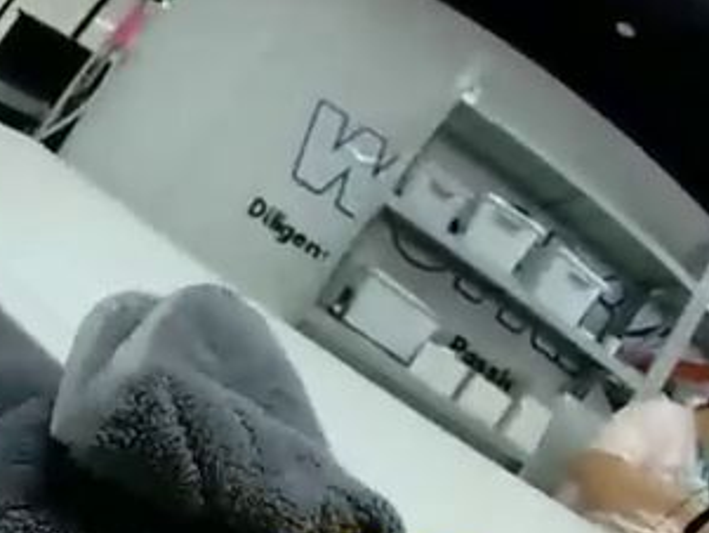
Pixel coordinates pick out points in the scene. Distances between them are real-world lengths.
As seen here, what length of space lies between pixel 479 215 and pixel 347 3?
158.6cm

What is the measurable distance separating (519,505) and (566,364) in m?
2.201

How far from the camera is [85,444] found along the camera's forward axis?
0.338ft

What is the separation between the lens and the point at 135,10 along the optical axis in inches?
91.65

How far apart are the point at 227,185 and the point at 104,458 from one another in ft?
8.755

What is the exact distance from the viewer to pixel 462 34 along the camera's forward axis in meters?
2.707

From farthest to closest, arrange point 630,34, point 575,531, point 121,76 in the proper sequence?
1. point 121,76
2. point 630,34
3. point 575,531

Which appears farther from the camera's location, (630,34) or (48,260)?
(630,34)

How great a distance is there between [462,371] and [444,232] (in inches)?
24.54

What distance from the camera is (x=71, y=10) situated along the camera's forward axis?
10.613ft

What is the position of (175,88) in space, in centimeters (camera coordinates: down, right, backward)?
(-101.8, -100.2, -256.3)

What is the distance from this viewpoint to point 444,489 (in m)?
0.514

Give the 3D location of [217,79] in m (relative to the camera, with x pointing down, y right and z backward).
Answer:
(-1.062, -0.763, -2.595)

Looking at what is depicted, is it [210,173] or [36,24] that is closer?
[210,173]

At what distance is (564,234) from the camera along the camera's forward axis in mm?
2661

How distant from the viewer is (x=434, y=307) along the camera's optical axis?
2646mm

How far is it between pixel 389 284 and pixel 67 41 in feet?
10.022

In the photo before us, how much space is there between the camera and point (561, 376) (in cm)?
263.3

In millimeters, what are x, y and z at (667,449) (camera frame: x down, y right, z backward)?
(431, 772, -991)

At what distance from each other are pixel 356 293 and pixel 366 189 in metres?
0.684

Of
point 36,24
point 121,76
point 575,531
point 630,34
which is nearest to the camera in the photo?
point 575,531

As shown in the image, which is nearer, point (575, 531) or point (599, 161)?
point (575, 531)

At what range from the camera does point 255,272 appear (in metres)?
2.657
